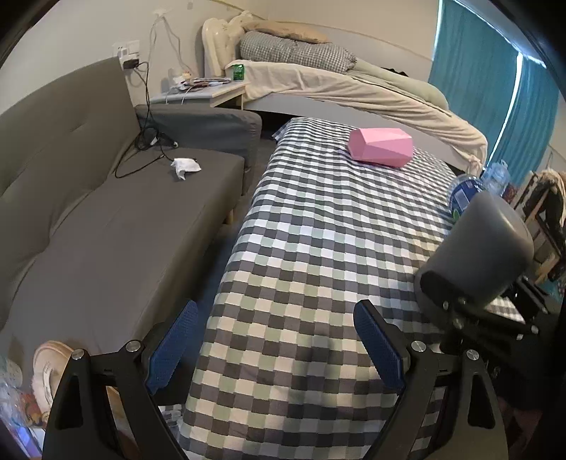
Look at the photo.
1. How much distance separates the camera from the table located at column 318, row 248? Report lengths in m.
0.179 metres.
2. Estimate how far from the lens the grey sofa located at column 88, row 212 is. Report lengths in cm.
46.8 centimetres.
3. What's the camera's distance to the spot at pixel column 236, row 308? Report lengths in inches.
5.5 inches.
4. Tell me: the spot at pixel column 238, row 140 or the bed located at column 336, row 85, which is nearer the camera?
The spot at pixel column 238, row 140.
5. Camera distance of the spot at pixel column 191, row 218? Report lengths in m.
0.488 metres.
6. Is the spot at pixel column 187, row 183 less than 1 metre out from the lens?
Yes.
